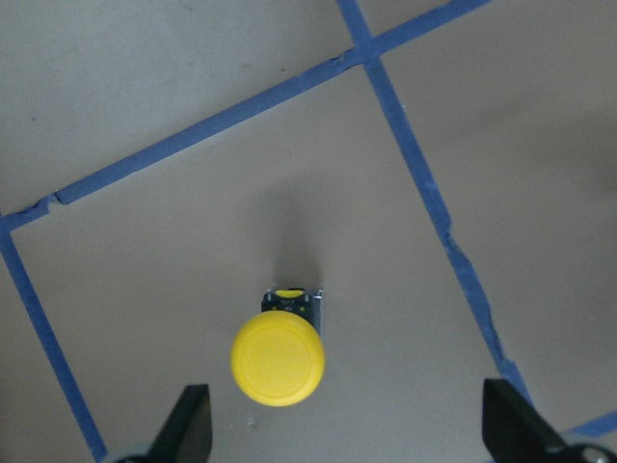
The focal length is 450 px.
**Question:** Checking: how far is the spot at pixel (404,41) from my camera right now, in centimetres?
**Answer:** 24cm from the camera.

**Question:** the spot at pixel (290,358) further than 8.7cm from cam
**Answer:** yes

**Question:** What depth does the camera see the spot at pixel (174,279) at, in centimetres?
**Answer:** Close to 26cm.

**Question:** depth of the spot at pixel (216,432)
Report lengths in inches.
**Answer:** Close to 10in.

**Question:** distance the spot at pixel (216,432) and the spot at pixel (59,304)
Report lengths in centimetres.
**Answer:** ~12cm

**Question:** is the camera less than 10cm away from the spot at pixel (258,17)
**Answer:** no

